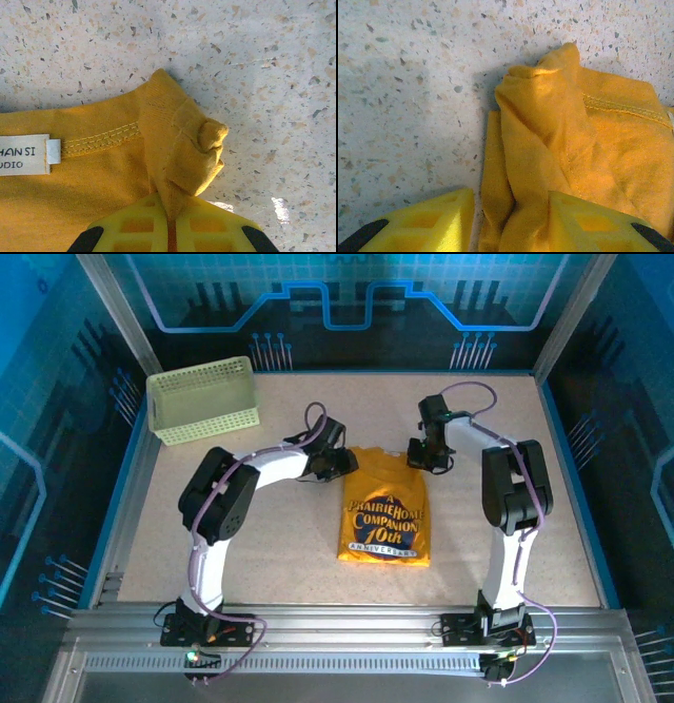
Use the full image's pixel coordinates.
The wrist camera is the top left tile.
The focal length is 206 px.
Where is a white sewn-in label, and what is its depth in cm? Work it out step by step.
Pixel: (23, 154)
Edge pixels: (23, 135), (25, 174)
Apparent span = √((25 - 23)² + (174 - 135)²) = 39 px
Physical span ≈ 2.0 cm
Depth = focal length × physical span / apparent span = 206 × 2.0 / 39 = 10.6 cm
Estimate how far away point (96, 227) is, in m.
0.06
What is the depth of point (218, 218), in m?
0.07
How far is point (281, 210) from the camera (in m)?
0.09
